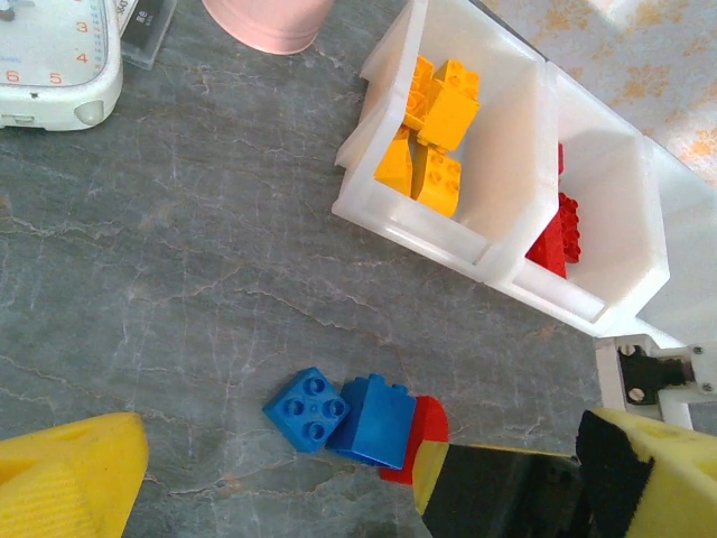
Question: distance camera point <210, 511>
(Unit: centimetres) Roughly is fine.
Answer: Around 21cm.

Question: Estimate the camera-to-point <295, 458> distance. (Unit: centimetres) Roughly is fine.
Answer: It's roughly 23cm from the lens.

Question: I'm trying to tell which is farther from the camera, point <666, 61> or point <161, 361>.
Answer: Point <666, 61>, it's more distant.

